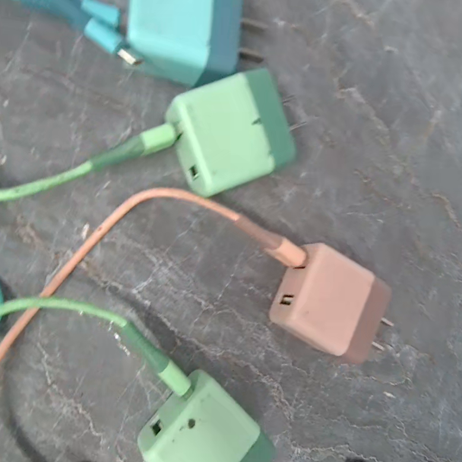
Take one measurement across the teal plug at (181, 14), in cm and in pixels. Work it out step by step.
Physical size ≈ 4.8 cm
Opposite edges: (127, 12), (241, 18)
Size in pixels = sqrt((241 - 127)^2 + (18 - 12)^2) = 114 px
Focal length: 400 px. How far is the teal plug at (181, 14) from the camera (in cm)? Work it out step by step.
Distance from the camera = focal length * physical size / size in pixels = 400 * 4.8 / 114 = 16.8 cm
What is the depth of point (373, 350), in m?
0.230
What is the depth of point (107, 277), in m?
0.177
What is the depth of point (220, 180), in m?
0.167
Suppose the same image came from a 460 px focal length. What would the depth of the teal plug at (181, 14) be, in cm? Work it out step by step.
Distance from the camera = focal length * physical size / size in pixels = 460 * 4.8 / 114 = 19.4 cm
